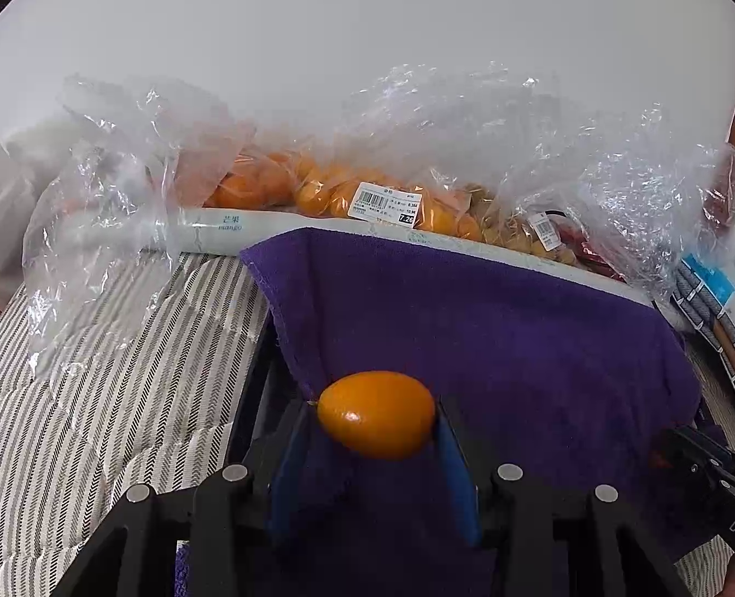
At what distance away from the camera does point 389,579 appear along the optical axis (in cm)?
9.8

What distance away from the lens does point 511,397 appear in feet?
0.57

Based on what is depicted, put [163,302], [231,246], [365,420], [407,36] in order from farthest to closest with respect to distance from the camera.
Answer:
1. [407,36]
2. [231,246]
3. [163,302]
4. [365,420]

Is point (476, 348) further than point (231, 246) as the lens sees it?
No

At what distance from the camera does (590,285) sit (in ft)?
0.77

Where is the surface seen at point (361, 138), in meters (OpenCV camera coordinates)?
(-0.006, -0.154, 0.297)

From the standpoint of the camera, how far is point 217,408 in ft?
0.49

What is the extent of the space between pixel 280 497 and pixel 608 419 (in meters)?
0.21

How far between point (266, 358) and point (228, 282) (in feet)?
0.32

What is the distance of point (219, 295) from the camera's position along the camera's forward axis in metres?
0.21

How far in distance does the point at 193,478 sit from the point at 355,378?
0.09m

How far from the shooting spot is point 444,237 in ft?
0.80

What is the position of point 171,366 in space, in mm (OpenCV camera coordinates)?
(-109, 36, 161)

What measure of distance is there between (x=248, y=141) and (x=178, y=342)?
216 mm

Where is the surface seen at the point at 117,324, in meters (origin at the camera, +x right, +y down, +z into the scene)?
(-0.161, 0.014, 0.172)

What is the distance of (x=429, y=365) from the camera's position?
184 mm

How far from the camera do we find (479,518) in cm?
6.1

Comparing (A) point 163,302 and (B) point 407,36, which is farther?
(B) point 407,36

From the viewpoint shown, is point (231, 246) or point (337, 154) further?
point (337, 154)

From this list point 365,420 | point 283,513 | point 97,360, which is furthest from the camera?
point 97,360

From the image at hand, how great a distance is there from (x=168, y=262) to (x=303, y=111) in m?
0.20

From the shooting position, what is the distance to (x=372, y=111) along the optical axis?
29.0 cm

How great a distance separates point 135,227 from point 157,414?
0.402 ft
